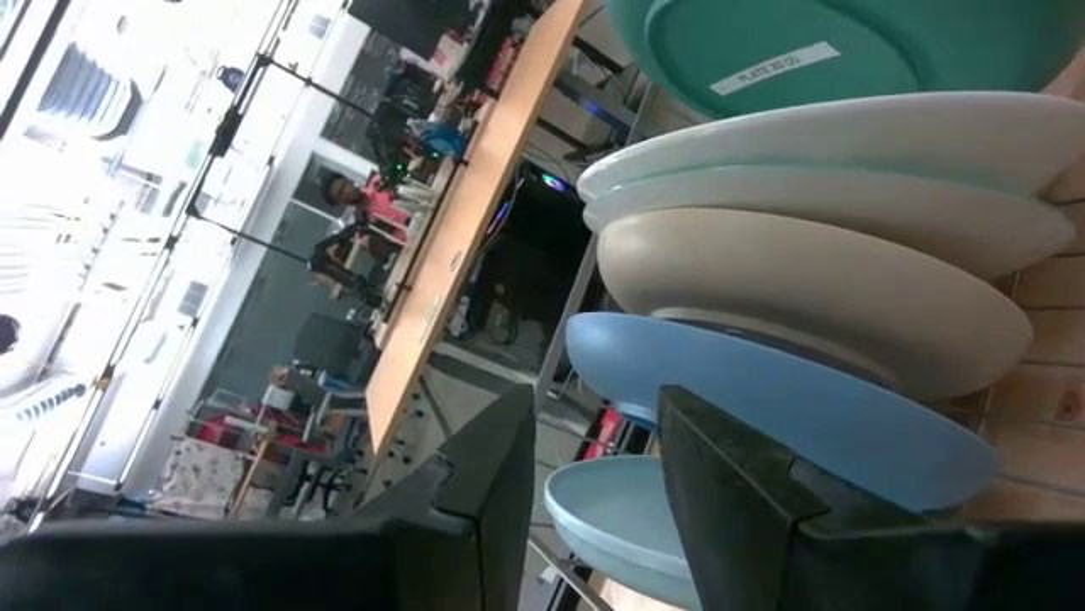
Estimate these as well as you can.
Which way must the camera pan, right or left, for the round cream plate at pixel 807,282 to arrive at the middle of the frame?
right
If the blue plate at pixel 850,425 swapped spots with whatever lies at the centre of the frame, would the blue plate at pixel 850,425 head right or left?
left
